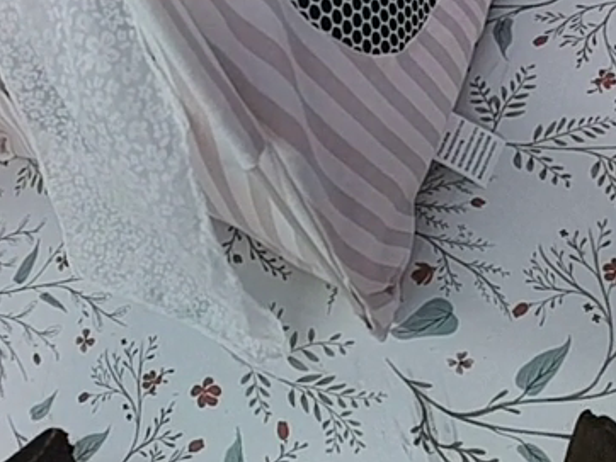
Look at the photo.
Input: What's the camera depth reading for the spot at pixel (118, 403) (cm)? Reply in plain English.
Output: The distance from the camera to the spot at pixel (118, 403) is 31.4 cm.
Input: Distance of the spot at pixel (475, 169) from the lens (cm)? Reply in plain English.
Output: The camera is separated from the spot at pixel (475, 169) by 29.4 cm.
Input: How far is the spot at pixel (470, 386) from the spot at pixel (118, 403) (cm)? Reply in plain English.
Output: The spot at pixel (118, 403) lies at a distance from the spot at pixel (470, 386) of about 19.3 cm.
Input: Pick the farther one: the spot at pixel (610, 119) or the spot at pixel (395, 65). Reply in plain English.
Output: Of the two, the spot at pixel (610, 119) and the spot at pixel (395, 65), the farther is the spot at pixel (610, 119).
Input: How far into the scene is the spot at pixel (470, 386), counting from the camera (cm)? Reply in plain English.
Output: Relative to the camera, the spot at pixel (470, 386) sits at a depth of 25.8 cm.
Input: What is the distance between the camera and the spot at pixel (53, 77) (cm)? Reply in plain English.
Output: The camera is separated from the spot at pixel (53, 77) by 20.6 cm.
